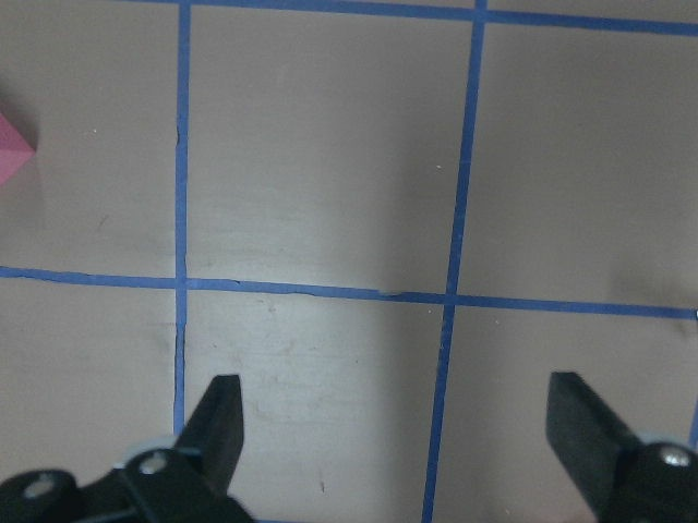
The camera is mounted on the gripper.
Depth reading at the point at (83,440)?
485 mm
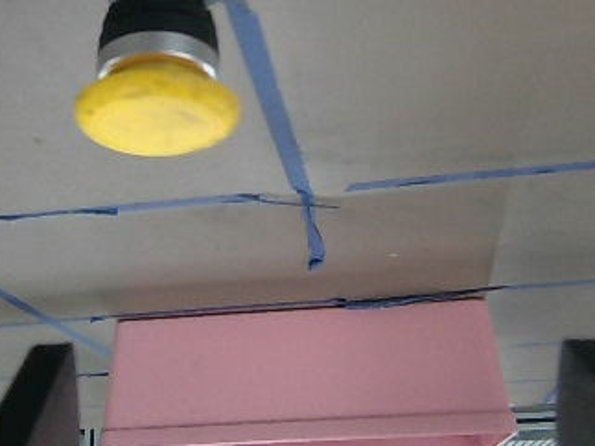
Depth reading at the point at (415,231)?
525 mm
